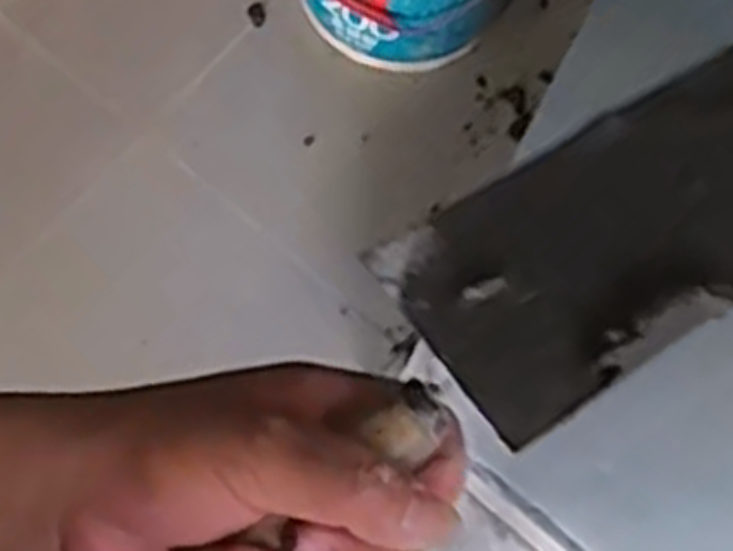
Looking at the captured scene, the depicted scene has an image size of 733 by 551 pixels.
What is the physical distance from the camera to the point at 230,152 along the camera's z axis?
162.7 cm

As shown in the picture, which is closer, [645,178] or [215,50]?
[645,178]

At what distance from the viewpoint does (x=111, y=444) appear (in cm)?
38.7

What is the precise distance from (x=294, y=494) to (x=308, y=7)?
130.3 centimetres

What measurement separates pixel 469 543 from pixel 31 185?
689mm

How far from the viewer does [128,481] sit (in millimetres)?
385

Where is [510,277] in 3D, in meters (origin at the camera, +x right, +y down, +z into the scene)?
(0.043, 0.000, 0.385)

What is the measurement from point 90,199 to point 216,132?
0.591 feet

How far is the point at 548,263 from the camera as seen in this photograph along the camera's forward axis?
1.268 feet

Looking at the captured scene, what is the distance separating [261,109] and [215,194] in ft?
0.41

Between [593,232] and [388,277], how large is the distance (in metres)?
0.06

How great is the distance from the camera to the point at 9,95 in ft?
5.26

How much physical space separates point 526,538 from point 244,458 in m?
1.10

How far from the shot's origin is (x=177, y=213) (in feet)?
5.30

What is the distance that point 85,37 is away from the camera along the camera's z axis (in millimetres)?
1618

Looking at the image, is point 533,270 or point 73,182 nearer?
point 533,270

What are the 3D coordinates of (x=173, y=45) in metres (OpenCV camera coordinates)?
(-0.248, -0.296, 1.621)

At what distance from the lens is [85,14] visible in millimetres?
1632

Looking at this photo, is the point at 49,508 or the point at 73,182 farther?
the point at 73,182

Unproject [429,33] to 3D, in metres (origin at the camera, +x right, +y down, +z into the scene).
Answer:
(0.076, -0.290, 1.516)

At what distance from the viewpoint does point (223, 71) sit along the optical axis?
1.62 meters
